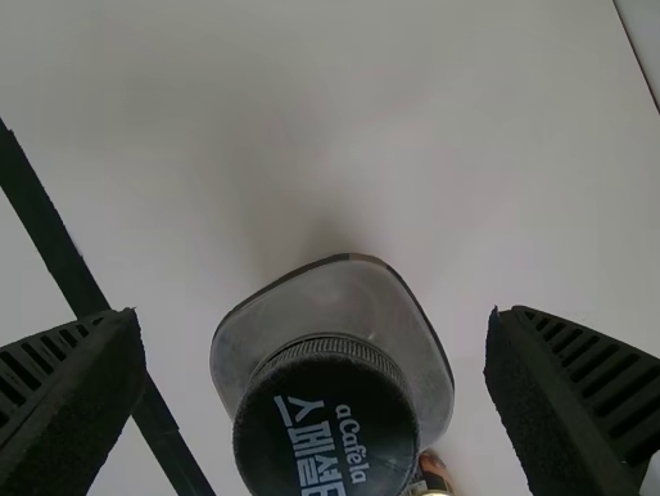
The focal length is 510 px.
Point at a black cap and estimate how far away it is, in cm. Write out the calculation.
Pixel: (326, 431)
Edges: (236, 456), (413, 412)
Apparent size = √((413 - 236)² + (456 - 412)²) = 182 px
Real size ≈ 3.8 cm
Distance = focal length × real size / apparent size = 510 × 3.8 / 182 = 10.6 cm
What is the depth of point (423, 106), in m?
0.256
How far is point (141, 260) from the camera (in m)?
0.264
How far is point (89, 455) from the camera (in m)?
0.090
